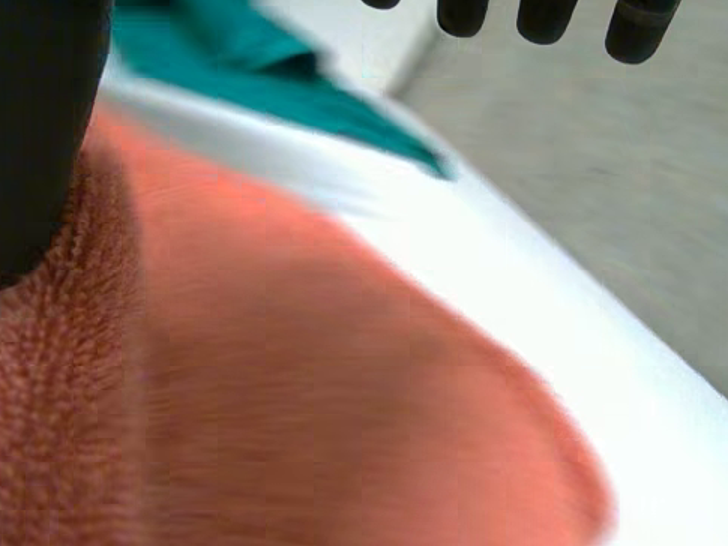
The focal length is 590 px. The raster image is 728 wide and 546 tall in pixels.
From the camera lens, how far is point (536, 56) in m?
0.745

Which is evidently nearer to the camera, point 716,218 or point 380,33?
point 716,218

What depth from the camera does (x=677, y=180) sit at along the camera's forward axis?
0.616 m

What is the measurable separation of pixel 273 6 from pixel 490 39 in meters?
0.297

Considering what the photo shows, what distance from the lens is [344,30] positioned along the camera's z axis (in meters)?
0.800

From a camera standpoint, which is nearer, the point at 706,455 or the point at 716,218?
the point at 706,455

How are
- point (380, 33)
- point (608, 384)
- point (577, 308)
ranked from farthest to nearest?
point (380, 33), point (577, 308), point (608, 384)

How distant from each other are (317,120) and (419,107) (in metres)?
0.398

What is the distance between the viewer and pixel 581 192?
690 mm

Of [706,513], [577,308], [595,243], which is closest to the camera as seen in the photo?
[706,513]

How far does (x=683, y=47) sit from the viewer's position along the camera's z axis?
621mm

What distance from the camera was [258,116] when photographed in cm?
46.8

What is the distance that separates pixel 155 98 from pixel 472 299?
10.28 inches

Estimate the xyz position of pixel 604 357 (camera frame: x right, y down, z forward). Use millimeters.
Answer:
(187, 66, 465)

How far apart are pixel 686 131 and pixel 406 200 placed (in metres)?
0.327

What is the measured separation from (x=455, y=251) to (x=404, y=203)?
0.063 meters

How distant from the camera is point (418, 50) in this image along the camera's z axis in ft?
2.891

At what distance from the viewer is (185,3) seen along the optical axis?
0.490 metres

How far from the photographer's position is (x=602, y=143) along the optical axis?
0.675 metres

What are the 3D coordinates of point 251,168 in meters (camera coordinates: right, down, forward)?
(-0.076, -0.070, 0.395)

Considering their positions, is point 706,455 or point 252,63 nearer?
point 706,455

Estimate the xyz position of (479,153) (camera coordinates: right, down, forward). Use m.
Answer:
(0.156, -0.162, 0.795)

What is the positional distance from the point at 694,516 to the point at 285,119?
0.390m
